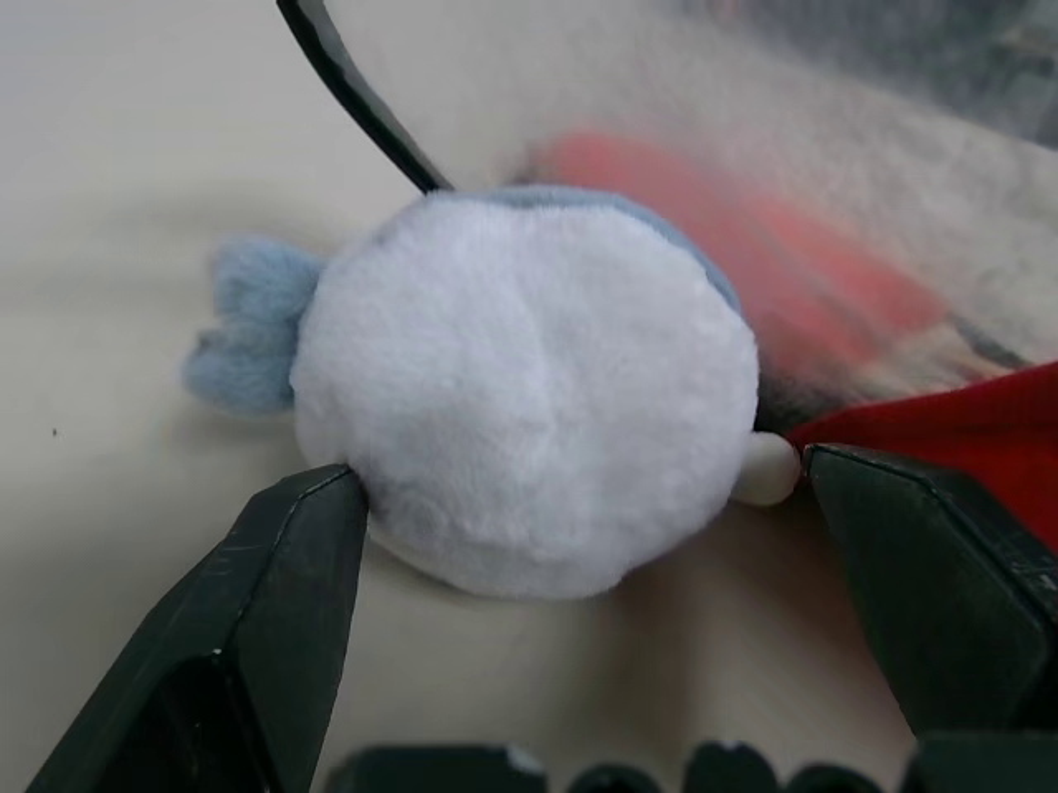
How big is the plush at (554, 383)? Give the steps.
True span ≈ 7.2 cm
Endpoints: (300, 445), (753, 335)
Apparent span = √((753 - 300)² + (445 - 335)²) = 466 px
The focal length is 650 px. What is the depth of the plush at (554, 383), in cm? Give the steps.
Distance from the camera = focal length × true span / apparent span = 650 × 7.2 / 466 = 10.0 cm
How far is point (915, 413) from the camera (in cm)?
9.8
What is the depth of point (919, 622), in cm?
7.6
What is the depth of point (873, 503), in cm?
8.7
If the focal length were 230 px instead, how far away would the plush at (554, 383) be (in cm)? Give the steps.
Distance from the camera = focal length × true span / apparent span = 230 × 7.2 / 466 = 3.6 cm
